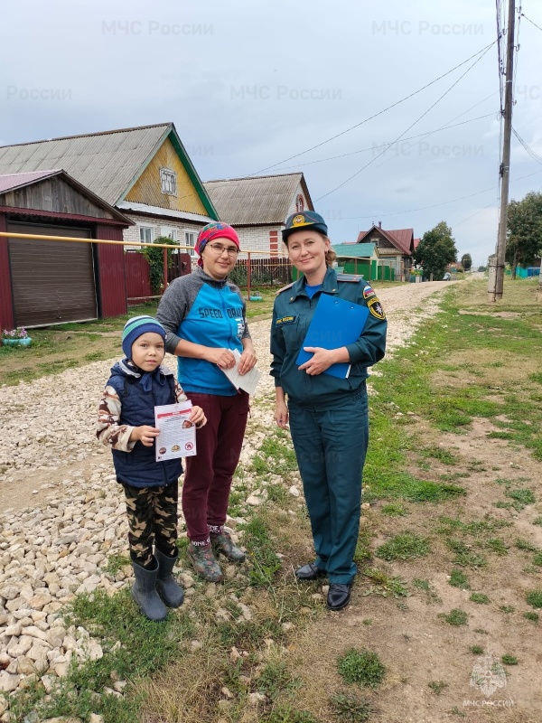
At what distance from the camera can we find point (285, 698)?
216cm

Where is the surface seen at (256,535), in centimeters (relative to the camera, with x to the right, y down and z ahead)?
(-10, 120, 343)

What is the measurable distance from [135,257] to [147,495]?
16441 mm

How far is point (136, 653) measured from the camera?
7.61ft

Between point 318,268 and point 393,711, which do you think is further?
point 318,268

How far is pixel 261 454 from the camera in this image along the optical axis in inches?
191

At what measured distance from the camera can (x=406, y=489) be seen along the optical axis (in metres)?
4.12

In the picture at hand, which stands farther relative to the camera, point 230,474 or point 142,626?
point 230,474

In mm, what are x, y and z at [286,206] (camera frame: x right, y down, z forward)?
(1004, -9837, 31469)

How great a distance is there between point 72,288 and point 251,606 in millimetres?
13106

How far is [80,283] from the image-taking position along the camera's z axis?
1441 cm

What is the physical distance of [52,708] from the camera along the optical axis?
2004 mm

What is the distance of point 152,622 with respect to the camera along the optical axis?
2521 millimetres

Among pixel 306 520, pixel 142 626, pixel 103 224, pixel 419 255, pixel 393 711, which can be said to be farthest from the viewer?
pixel 419 255

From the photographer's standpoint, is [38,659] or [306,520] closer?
[38,659]

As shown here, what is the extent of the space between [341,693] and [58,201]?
1367 cm

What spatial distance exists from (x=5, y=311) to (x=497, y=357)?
10928 mm

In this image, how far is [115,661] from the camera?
7.39ft

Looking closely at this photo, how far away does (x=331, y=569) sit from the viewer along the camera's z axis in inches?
111

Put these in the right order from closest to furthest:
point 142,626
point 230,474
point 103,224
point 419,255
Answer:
point 142,626 → point 230,474 → point 103,224 → point 419,255

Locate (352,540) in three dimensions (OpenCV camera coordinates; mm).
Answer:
(463, 1015, 2805)

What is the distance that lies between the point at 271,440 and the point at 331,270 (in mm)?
2827

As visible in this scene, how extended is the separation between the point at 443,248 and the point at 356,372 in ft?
210
